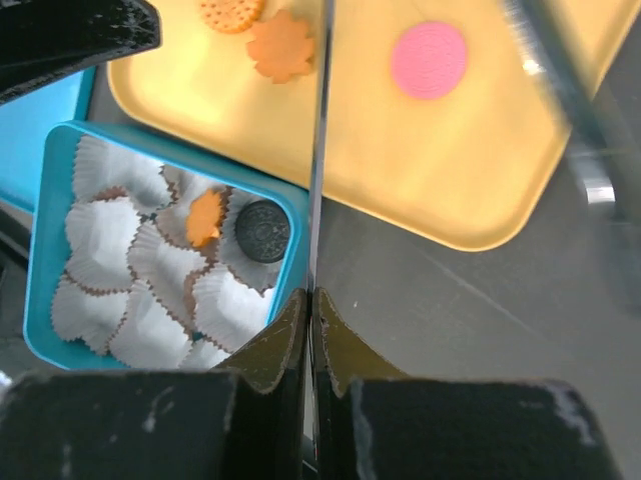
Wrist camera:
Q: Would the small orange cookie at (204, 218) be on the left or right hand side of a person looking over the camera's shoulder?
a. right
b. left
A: b. left
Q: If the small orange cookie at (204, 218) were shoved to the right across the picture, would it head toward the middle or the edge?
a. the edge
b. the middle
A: b. the middle
